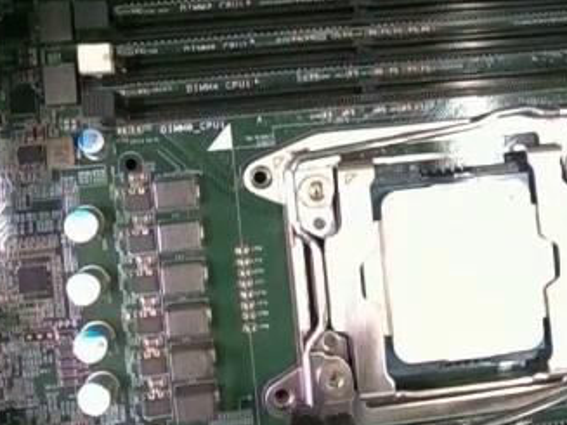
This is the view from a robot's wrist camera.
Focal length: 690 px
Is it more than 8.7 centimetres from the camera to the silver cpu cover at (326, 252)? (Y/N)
Y
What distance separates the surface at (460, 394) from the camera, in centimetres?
The depth of the surface at (460, 394) is 17.6 centimetres.
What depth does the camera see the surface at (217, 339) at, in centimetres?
The distance between the lens and the surface at (217, 339) is 17.4 centimetres.
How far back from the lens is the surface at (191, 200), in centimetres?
The surface at (191, 200) sits 16.5 centimetres from the camera.
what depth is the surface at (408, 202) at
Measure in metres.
The surface at (408, 202) is at a depth of 0.169 metres.
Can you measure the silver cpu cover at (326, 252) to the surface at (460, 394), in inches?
Measured in 3D, the distance from the silver cpu cover at (326, 252) to the surface at (460, 394) is 2.0 inches.
